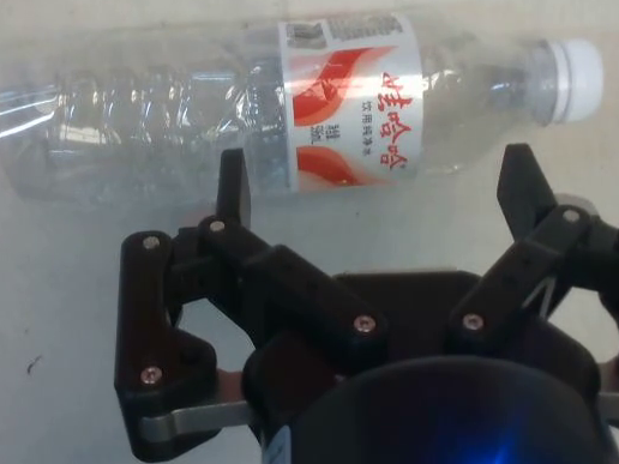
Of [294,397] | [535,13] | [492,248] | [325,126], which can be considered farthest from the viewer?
[492,248]

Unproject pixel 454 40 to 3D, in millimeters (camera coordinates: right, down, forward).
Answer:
(52, -68, 268)

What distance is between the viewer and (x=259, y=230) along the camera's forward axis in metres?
0.360

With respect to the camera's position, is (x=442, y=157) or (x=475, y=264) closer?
(x=442, y=157)

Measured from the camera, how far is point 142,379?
0.451 feet

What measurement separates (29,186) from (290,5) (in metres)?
0.125

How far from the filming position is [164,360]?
0.464ft

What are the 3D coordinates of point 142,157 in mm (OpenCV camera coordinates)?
(-62, -27, 268)

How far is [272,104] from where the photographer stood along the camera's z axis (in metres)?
0.259

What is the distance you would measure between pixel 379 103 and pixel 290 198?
10.2 centimetres

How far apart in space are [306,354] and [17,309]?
0.920ft

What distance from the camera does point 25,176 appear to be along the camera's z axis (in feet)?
0.871

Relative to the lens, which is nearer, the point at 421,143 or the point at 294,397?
the point at 294,397

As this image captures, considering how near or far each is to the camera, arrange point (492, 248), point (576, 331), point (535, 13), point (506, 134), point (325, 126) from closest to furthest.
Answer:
point (325, 126) → point (535, 13) → point (506, 134) → point (492, 248) → point (576, 331)

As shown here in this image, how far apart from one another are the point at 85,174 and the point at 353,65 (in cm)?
10.5

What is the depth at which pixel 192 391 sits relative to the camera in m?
0.140

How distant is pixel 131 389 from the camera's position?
0.446 feet

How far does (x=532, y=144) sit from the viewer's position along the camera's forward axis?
34.6 cm

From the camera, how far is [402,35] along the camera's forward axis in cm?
26.4

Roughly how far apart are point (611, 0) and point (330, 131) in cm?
13.9

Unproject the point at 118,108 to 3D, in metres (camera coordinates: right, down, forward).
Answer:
(-0.067, -0.043, 0.258)
